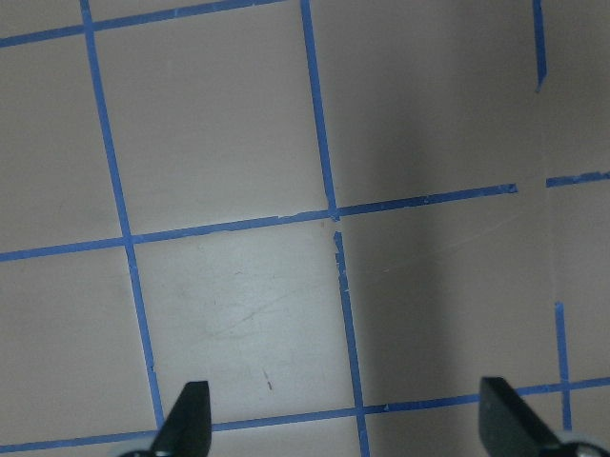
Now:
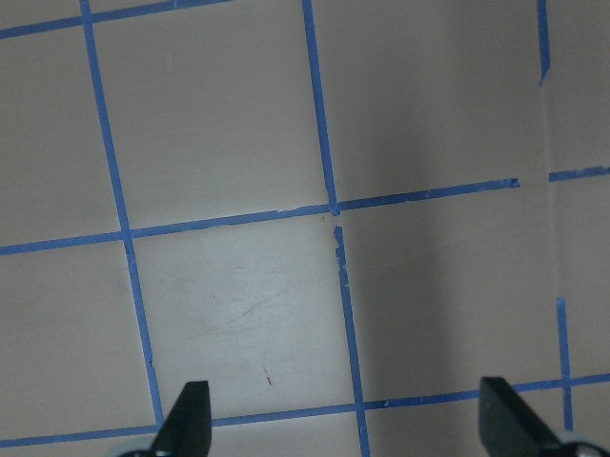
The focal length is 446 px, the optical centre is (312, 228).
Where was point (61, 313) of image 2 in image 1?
[62, 319]
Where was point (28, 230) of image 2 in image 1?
[29, 237]
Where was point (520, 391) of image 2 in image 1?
[520, 395]
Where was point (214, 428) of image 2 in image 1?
[215, 432]
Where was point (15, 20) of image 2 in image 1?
[17, 28]
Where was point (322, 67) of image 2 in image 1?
[321, 74]
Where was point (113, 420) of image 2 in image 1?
[115, 425]
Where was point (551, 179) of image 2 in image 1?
[548, 185]
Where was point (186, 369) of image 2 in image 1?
[187, 374]
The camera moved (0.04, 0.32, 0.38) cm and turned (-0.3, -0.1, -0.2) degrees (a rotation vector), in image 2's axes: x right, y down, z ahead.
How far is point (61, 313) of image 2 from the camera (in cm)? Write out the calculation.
In image 1: (62, 319)
Lens distortion: small
With the camera's turn undone = (62, 319) rotated by (0.3, 0.1, 0.2) degrees = (63, 316)
Shift in y = 316 - 313 = 3 px, too small to triangulate
Depth ≈ 52.5 cm
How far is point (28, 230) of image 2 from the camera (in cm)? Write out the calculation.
In image 1: (29, 237)
Lens distortion: small
With the camera's turn undone = (29, 237) rotated by (0.3, 0.1, 0.2) degrees = (30, 234)
Shift in y = 234 - 230 = 4 px, too small to triangulate
Depth ≈ 51.0 cm
